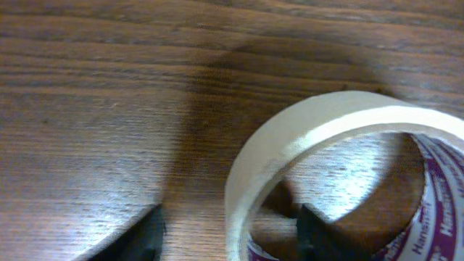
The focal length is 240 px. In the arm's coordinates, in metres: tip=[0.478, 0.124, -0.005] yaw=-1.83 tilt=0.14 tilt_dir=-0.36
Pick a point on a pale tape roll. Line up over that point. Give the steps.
Pale tape roll: at (336, 116)
Where the gripper would land: (230, 207)
Offset right in the picture ≈ 0.027 m
Offset up in the picture ≈ 0.046 m
Picture right, in the arm's axes = (cos(yaw), sin(yaw)) = (cos(-1.83), sin(-1.83)) = (-0.256, -0.967)
Picture up, in the arm's axes = (-sin(yaw), cos(yaw)) = (0.967, -0.256)
Move = offset right × picture right + offset up × picture up = 0.027 × (-0.256, -0.967) + 0.046 × (0.967, -0.256) = (0.038, -0.038) m
Goal = tip + move = (0.478, 0.124) + (0.038, -0.038) = (0.516, 0.086) m
Length of the move = √(0.038² + (-0.038)²) = 0.054 m
Lined up already (within 0.02 m)? 0.054 ≥ 0.02, so no
